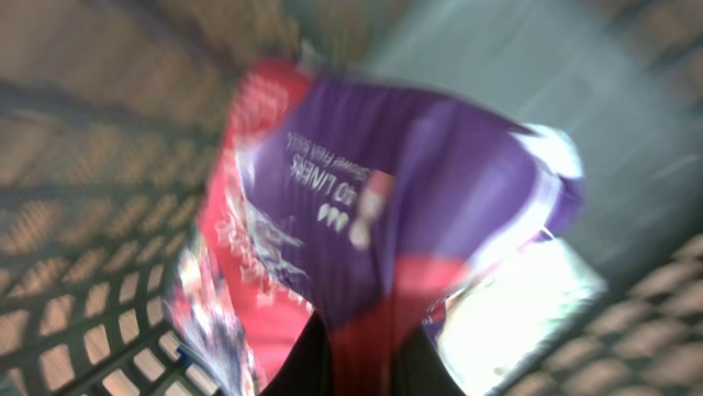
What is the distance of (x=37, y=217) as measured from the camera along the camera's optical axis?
0.126 meters

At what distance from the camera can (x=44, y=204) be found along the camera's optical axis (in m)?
0.124

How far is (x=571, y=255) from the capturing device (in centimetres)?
24.6

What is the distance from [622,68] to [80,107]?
0.954ft

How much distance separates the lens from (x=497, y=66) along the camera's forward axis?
0.788ft

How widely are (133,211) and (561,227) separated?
26.3cm

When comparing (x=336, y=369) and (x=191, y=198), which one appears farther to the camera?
(x=191, y=198)

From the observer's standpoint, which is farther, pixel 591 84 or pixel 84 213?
pixel 591 84

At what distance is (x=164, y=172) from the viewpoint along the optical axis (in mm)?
165

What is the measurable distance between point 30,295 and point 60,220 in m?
0.054

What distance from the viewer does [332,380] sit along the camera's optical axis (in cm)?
6.7

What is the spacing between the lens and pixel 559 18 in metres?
0.231

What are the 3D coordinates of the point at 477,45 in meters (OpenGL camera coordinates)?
(0.084, 0.103, -0.239)

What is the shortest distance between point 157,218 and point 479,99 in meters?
0.215

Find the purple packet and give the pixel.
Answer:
(417, 209)

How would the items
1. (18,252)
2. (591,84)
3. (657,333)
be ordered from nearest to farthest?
(18,252)
(657,333)
(591,84)

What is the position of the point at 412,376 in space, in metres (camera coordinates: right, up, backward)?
(0.010, -0.029, -0.059)

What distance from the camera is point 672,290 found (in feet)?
0.687
